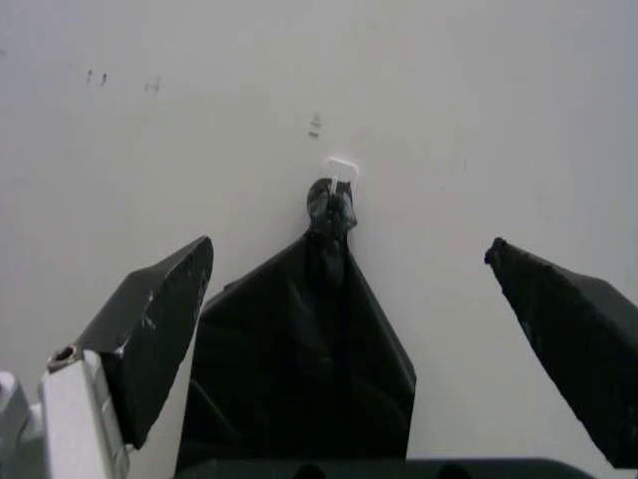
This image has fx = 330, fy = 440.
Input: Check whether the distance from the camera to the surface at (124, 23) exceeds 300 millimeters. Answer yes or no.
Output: Yes.
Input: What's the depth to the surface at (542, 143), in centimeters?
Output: Roughly 44 centimeters.
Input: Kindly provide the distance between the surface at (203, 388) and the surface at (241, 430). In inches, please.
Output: 3 inches
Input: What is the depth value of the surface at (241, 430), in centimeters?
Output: About 43 centimeters from the camera.
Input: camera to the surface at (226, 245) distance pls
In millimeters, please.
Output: Somewhere near 495 millimeters.
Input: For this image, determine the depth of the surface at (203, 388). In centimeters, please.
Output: The camera is 44 centimeters from the surface at (203, 388).
